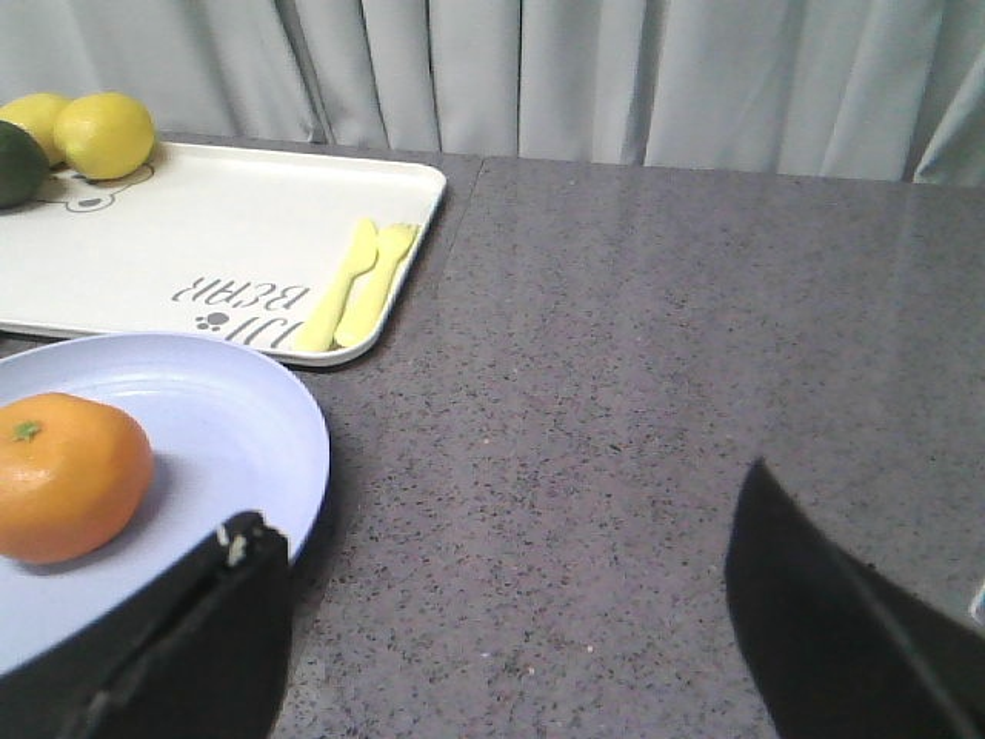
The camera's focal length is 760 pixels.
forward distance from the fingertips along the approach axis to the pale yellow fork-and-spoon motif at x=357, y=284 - 0.39m
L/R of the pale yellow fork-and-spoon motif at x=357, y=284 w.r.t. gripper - left
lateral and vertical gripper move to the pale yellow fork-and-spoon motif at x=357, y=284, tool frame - 0.09m to the left; 0.06m down
